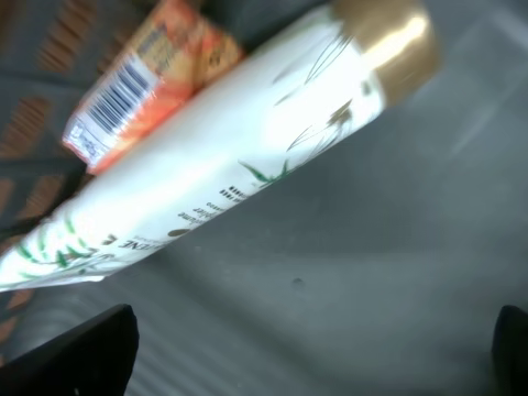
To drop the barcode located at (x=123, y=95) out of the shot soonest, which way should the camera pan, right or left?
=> right
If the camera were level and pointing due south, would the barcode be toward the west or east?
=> east
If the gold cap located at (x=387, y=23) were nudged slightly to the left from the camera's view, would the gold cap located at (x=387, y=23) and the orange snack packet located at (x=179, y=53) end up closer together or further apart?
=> closer together
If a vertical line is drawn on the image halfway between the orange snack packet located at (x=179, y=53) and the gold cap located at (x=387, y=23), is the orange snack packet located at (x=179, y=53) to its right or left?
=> left
